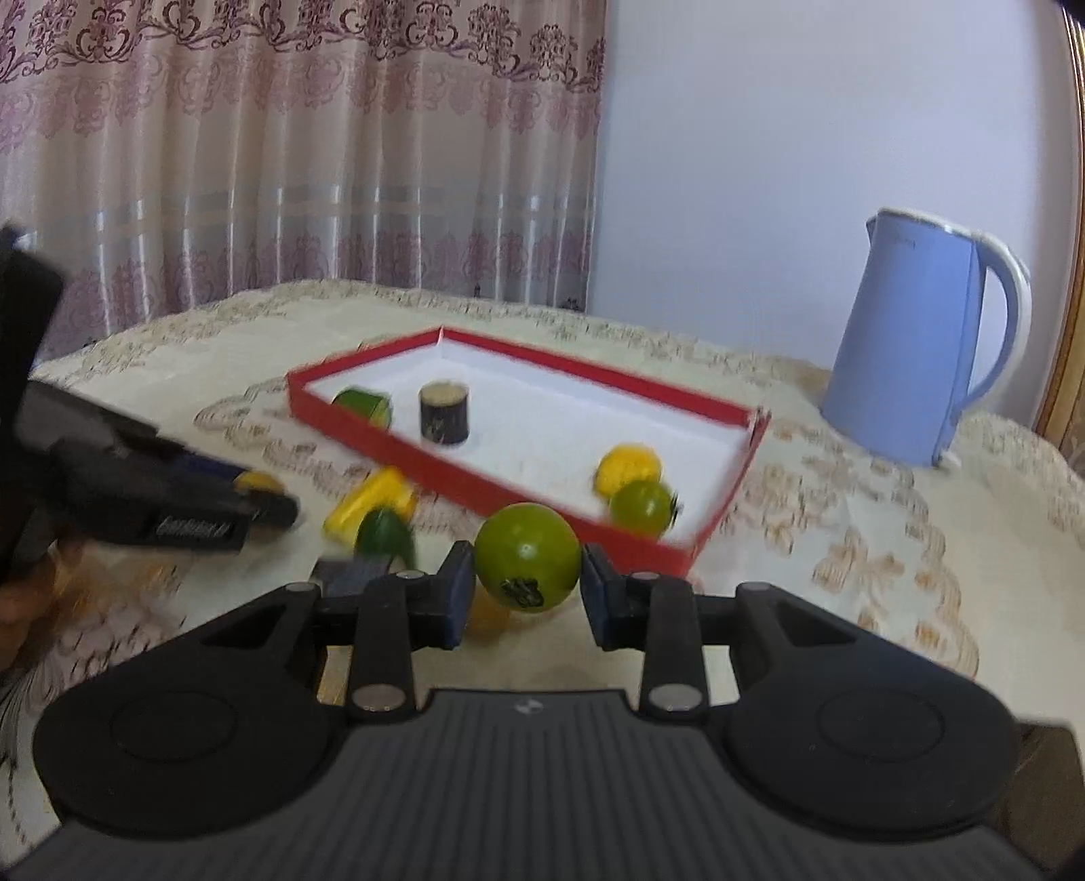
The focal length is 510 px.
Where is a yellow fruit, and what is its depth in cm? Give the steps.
Pixel: (627, 463)
Opposite edges: (594, 479), (656, 456)
Size in pixels = √((656 - 594)² + (479 - 456)²) = 66 px
True size ≈ 4.1 cm
Distance = focal length × true size / size in pixels = 510 × 4.1 / 66 = 31.7 cm
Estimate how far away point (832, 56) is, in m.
0.72
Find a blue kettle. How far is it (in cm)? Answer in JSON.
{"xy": [898, 393], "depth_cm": 37.3}
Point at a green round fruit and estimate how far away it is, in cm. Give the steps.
Pixel: (525, 549)
Opposite edges: (527, 503), (527, 611)
Size in pixels = 611 - 503 = 108 px
True size ≈ 3.0 cm
Distance = focal length × true size / size in pixels = 510 × 3.0 / 108 = 14.2 cm
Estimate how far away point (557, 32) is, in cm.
104.9
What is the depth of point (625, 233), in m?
1.31
